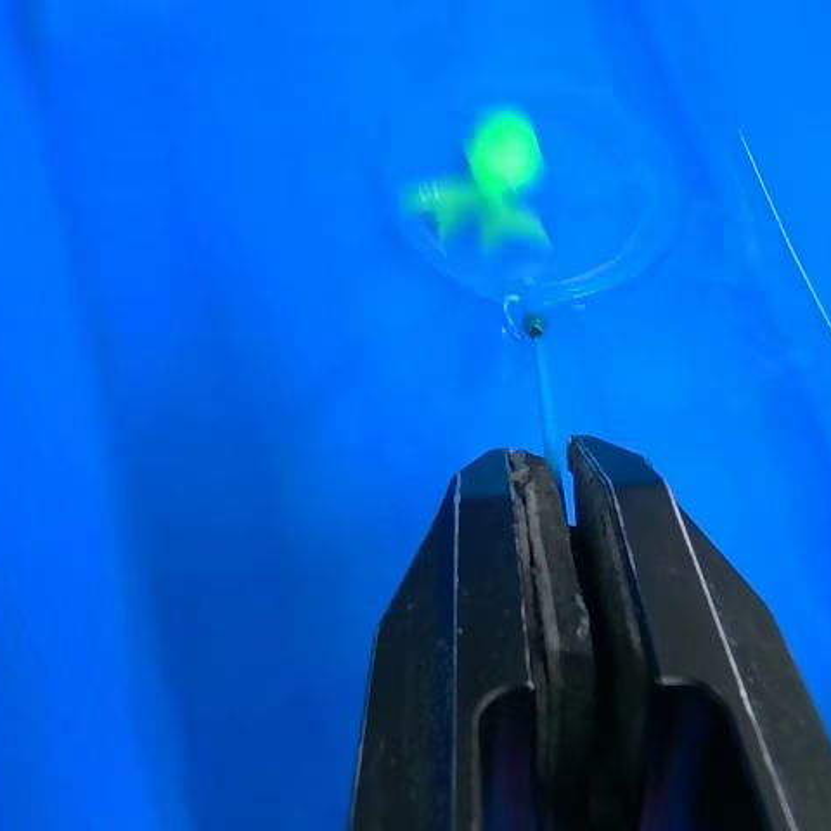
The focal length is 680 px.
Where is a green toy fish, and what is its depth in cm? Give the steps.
Pixel: (504, 148)
Edges: (420, 185), (539, 177)
Apparent span = √((539 − 420)² + (185 − 177)²) = 119 px
Real span ≈ 2.9 cm
Depth = focal length × real span / apparent span = 680 × 2.9 / 119 = 16.6 cm
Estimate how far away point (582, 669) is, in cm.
6.0
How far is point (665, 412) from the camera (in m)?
0.15
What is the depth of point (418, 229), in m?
0.16
